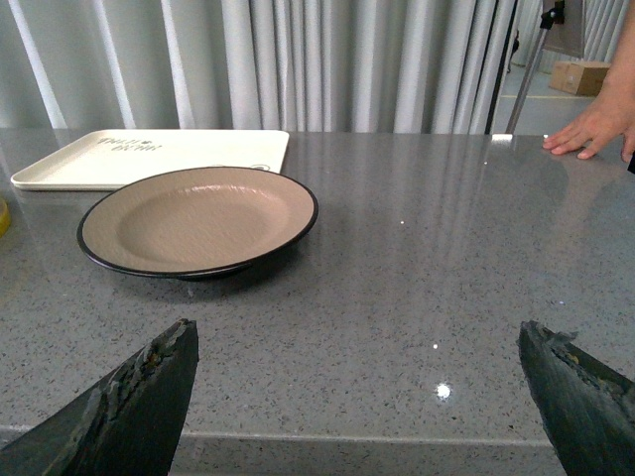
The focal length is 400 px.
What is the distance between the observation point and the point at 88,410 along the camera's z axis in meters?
0.067

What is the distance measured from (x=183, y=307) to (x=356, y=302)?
0.147 meters

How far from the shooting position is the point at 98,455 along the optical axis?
63 millimetres

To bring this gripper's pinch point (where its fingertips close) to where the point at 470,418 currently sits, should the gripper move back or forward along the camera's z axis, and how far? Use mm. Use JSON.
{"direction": "forward", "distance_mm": 142}

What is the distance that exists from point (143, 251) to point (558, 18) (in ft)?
4.047

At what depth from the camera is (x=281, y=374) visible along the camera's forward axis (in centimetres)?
27.2

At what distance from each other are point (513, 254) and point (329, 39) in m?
0.519

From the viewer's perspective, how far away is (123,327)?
0.312 meters

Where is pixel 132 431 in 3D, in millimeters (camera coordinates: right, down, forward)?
(-34, 34, 71)

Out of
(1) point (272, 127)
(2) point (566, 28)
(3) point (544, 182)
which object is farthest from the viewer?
(2) point (566, 28)

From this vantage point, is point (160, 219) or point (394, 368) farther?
point (160, 219)

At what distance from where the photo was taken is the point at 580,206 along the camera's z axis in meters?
0.506

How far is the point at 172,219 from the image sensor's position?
1.370ft

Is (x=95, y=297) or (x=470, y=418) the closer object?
(x=470, y=418)

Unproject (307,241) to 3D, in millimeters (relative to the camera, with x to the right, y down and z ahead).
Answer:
(-12, -2, 430)

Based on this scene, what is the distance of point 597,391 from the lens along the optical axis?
0.245 ft

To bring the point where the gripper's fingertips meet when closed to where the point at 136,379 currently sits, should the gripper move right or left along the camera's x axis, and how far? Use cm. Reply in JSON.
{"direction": "left", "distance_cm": 4.2}

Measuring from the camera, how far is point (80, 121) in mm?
821

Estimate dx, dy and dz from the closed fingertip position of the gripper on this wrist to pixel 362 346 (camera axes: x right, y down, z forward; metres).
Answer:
(0.026, 0.055, 0.195)

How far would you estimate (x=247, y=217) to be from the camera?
0.428 meters

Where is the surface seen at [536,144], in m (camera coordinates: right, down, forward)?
(0.411, -0.186, 0.737)

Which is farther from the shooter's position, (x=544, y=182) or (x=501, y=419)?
(x=544, y=182)

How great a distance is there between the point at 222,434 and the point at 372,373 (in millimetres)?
105

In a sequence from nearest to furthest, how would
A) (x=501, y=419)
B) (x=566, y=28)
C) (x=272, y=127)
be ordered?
(x=501, y=419) → (x=272, y=127) → (x=566, y=28)

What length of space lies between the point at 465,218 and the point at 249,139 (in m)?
0.431

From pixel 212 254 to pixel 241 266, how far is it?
2.79 inches

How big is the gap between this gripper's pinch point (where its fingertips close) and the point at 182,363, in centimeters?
4.0
